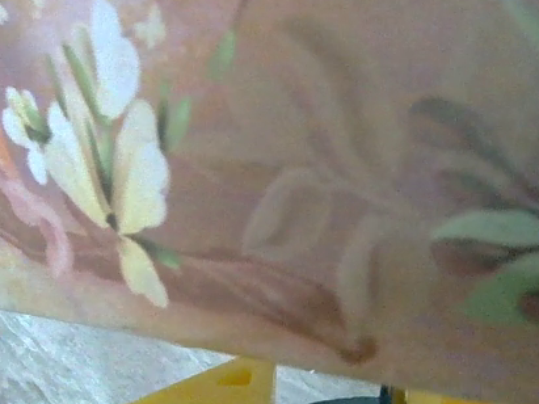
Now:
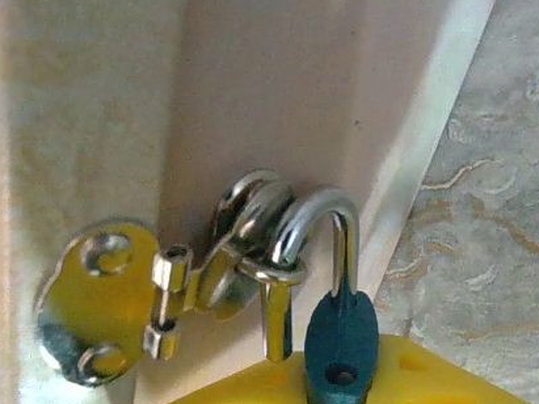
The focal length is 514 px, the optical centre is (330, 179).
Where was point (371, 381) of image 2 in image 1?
on the gripper
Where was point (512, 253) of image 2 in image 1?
out of view
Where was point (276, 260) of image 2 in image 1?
out of view
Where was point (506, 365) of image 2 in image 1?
out of view
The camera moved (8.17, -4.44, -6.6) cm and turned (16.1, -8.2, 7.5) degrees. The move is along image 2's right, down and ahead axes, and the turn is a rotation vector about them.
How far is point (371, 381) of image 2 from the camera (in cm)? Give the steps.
Same point in image 1: it moves with the camera, so can't triangulate
Depth ~ 7.6 cm
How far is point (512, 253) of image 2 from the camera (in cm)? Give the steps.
Same point in image 1: out of view, so can't triangulate
Depth ~ 10.5 cm
